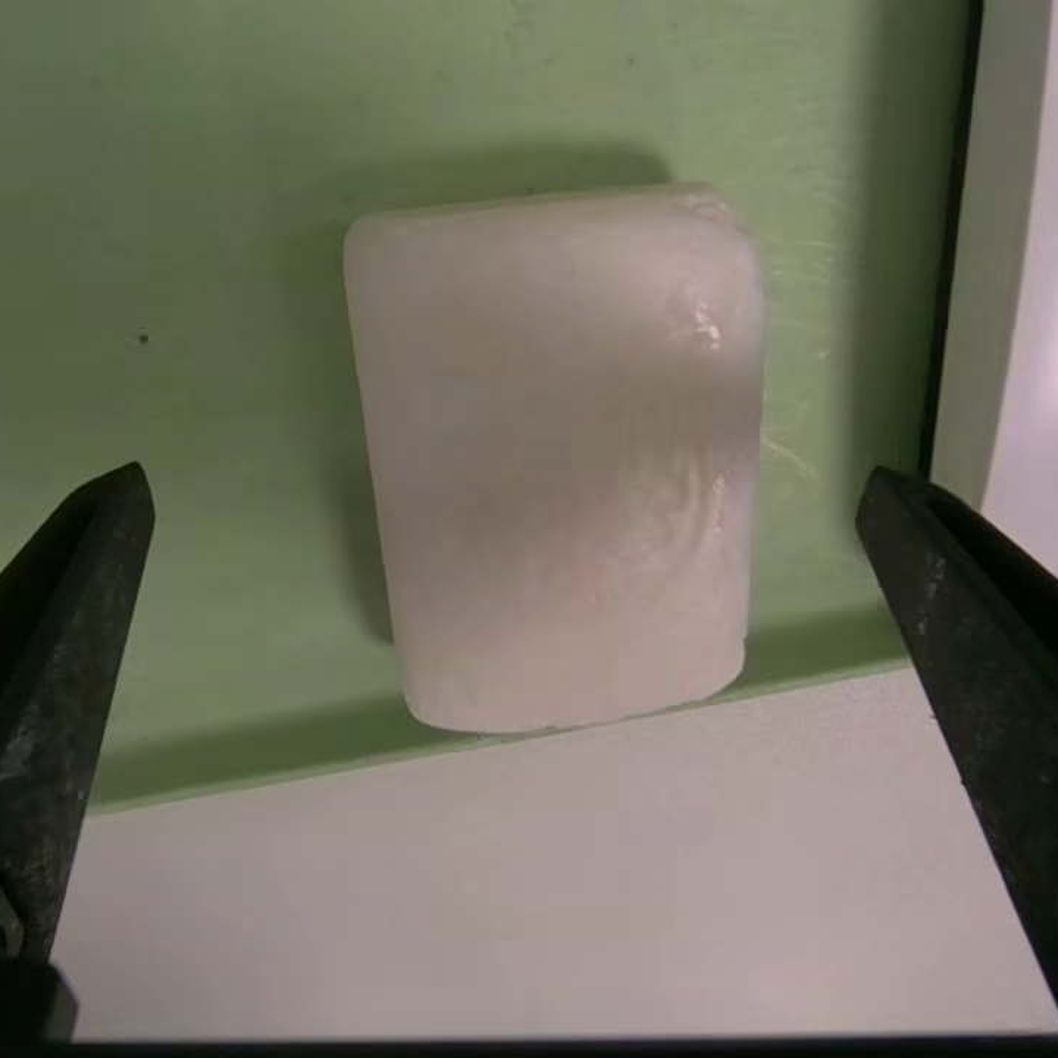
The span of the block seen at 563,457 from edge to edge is 2.3 in.
